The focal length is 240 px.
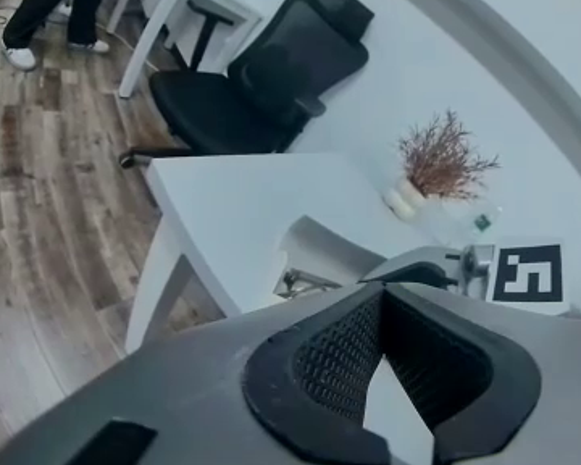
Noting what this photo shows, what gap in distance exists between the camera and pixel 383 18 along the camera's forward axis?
0.780 meters

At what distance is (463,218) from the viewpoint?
0.884 m

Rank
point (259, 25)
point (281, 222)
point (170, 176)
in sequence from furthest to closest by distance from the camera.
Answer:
point (259, 25) → point (281, 222) → point (170, 176)

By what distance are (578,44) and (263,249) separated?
1180mm

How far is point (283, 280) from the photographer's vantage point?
0.776ft

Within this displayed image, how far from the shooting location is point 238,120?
3.185 ft

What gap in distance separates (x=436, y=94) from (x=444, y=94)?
0.036 m

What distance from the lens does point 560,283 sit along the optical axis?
0.340ft

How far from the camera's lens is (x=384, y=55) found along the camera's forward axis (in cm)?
83.9

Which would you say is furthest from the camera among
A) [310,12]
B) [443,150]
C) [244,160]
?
[310,12]

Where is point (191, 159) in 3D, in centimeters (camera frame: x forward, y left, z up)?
(27.5, 11.4, 7.6)

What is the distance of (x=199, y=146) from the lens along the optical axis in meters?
0.830

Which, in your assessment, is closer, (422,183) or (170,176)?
(170,176)

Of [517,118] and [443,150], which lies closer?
[443,150]

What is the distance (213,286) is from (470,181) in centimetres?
50.6

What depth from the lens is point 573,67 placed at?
0.328 m

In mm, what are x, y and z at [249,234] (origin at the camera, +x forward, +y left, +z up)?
(265, 42, -3)

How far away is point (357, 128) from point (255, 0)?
1.084 meters

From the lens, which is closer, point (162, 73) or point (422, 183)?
point (422, 183)

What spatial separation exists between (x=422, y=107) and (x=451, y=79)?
0.179m

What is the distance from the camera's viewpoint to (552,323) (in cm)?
5.0

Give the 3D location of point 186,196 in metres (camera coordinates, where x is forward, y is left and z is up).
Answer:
(0.245, 0.102, 0.031)

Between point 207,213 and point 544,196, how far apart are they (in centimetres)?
117.6
